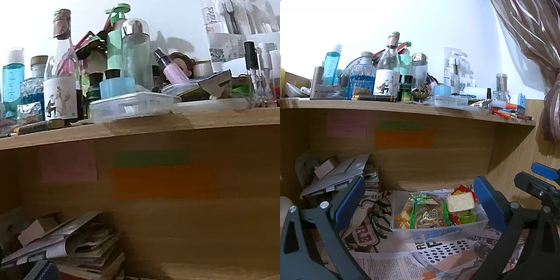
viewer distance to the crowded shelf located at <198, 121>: 22.9 cm
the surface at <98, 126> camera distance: 26.7 cm
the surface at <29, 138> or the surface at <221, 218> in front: the surface at <29, 138>
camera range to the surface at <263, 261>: 41.5 cm
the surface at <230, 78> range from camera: 20.6 cm
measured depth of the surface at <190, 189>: 45.9 cm
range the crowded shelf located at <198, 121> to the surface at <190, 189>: 25.6 cm
